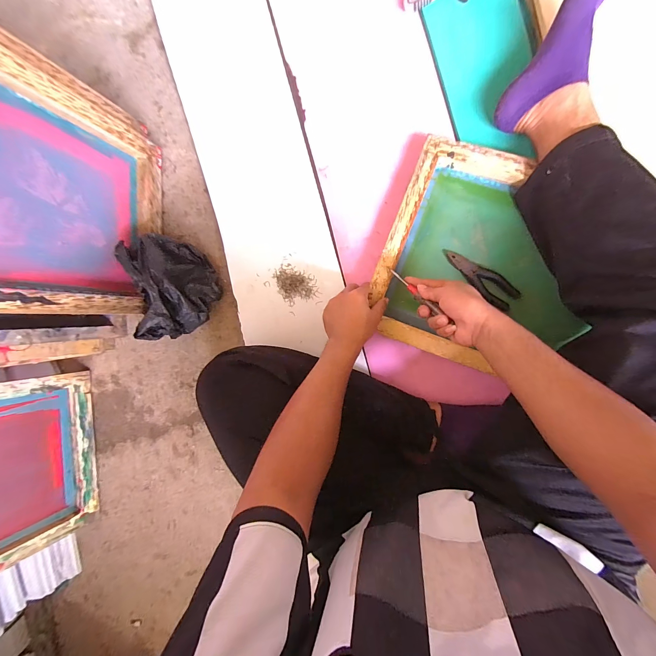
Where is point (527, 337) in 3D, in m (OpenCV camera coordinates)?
(0.255, 0.012, 0.375)

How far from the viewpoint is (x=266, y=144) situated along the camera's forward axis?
0.615 meters

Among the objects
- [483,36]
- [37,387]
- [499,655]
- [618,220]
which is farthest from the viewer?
[37,387]

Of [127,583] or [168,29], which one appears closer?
[168,29]

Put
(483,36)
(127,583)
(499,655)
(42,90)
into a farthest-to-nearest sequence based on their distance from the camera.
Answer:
(127,583) > (483,36) > (42,90) > (499,655)

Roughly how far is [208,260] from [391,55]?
1.789 ft

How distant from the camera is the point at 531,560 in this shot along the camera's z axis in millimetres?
285

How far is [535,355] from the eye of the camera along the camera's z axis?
0.361 meters

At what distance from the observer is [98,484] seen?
0.681 meters

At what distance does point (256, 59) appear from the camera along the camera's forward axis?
0.601m

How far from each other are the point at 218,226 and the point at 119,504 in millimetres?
685

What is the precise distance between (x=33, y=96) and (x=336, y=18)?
54.7 centimetres

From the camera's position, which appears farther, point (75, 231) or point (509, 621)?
point (75, 231)

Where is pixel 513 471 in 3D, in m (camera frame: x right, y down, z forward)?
(0.278, 0.217, 0.440)

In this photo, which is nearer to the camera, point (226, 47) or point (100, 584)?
point (226, 47)

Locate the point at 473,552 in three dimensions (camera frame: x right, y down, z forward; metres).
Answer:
(0.155, 0.238, 0.310)

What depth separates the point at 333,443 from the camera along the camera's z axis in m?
0.404

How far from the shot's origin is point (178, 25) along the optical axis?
61.5 cm

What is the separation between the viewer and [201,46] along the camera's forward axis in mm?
613

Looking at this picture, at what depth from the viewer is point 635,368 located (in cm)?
34.5

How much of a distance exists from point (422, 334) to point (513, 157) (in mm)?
340

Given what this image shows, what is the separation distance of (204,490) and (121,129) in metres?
0.756

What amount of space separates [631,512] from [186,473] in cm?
73.9
